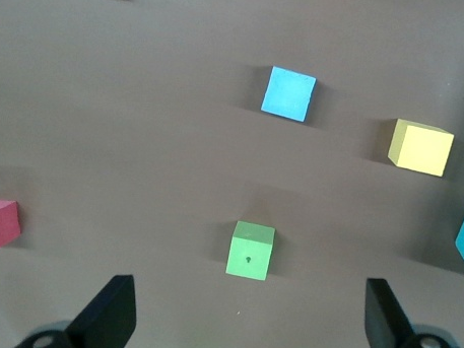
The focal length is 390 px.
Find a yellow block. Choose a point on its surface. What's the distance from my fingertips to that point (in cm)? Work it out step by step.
Where the fingertips would meet: pixel (253, 286), depth ≈ 16.4 cm
Yellow block: pixel (420, 147), depth ≈ 52.8 cm
Forward = object depth − fingertip depth = 52.8 − 16.4 = 36.4 cm
Right of the fingertips ≈ 20.1 cm
Down from the fingertips ≈ -5.4 cm
Total distance = √(forward² + right² + down²) = √(36.4² + 20.1² + (-5.4)²) = 41.9 cm
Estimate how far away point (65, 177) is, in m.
0.628
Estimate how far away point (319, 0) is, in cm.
55.7
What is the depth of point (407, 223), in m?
0.617
